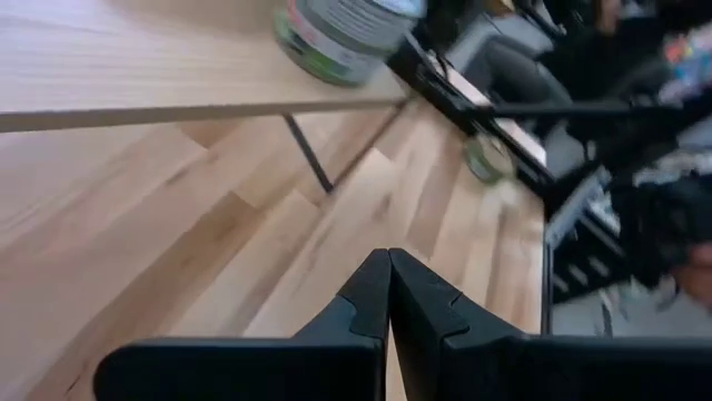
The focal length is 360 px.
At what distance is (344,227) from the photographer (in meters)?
0.389

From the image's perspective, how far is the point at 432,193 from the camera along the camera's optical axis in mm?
502

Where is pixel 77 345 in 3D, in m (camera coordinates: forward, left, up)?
(0.226, 0.178, -0.090)

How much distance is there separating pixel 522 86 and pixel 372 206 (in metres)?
1.595

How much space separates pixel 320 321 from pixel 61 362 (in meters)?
0.246

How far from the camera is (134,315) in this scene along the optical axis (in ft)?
0.817

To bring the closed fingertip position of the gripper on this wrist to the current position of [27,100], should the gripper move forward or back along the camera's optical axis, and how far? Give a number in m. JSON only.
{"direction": "forward", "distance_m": 0.034}

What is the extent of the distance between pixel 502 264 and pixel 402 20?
1.233 feet

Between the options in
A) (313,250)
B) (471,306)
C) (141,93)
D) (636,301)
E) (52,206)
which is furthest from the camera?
(636,301)

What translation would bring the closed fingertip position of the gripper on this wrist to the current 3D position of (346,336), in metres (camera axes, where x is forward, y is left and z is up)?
(-0.053, 0.012, -0.002)

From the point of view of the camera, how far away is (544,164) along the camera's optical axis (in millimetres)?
716

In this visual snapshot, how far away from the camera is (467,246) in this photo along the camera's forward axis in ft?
1.576

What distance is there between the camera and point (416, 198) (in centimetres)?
47.7

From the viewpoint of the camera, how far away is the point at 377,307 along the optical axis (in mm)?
68

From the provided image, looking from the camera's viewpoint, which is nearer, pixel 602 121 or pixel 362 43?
pixel 362 43

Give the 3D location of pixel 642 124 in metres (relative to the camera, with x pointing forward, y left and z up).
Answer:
(0.532, -0.423, 0.118)

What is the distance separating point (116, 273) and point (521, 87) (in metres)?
1.841

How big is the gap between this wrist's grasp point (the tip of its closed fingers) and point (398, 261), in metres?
0.016

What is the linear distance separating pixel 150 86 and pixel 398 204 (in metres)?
0.322

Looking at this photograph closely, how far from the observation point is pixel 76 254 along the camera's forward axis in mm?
250

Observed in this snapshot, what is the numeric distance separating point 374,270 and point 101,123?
0.152 meters

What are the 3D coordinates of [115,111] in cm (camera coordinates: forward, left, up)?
(16.2, 11.0, 4.1)

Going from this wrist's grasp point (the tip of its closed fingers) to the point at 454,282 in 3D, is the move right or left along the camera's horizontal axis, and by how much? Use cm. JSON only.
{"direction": "right", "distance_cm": 10.5}

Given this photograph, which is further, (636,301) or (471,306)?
(636,301)

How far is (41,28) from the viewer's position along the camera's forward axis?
0.532 ft

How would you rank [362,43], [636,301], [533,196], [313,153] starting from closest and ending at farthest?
[362,43] → [313,153] → [533,196] → [636,301]

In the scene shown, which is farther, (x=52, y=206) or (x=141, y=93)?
(x=52, y=206)
